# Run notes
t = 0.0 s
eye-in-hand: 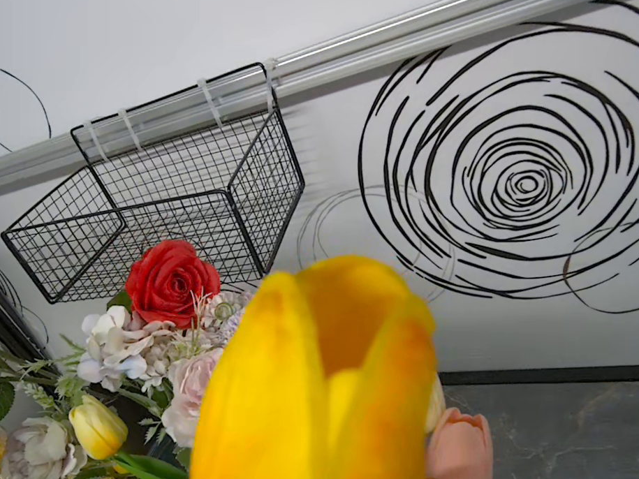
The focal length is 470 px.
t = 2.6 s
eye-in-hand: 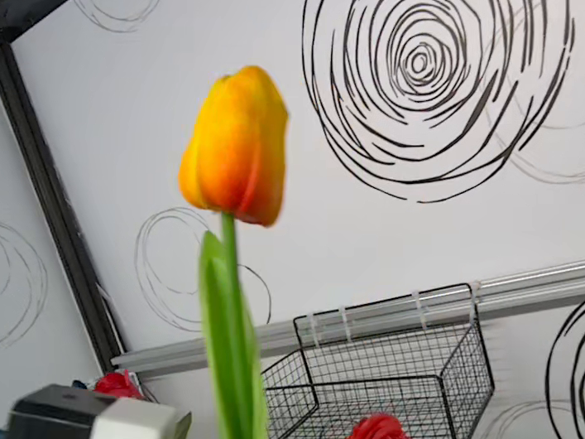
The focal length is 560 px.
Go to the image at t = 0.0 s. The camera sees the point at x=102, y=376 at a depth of 34.9 cm.
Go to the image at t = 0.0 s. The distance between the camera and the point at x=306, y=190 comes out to 57.8 cm.
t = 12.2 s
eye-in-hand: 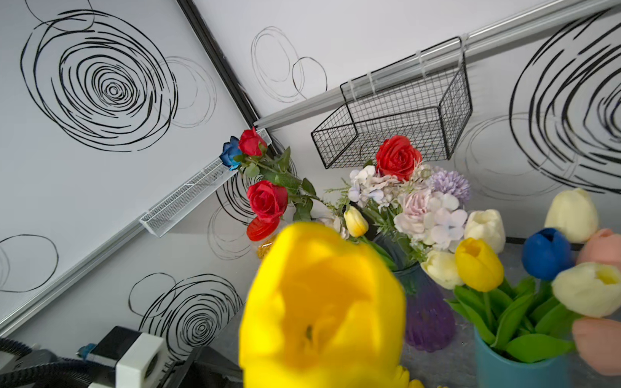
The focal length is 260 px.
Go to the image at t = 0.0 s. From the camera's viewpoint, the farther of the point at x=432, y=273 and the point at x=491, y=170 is the point at x=432, y=273.
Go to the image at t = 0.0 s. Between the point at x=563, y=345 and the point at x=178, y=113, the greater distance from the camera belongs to the point at x=563, y=345.
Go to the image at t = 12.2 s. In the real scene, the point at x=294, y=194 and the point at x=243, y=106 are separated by 54.4 cm, point to point.
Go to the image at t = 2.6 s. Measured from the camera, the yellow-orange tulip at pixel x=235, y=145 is 16.8 cm away.
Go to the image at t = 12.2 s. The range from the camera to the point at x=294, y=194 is 49.4 cm.
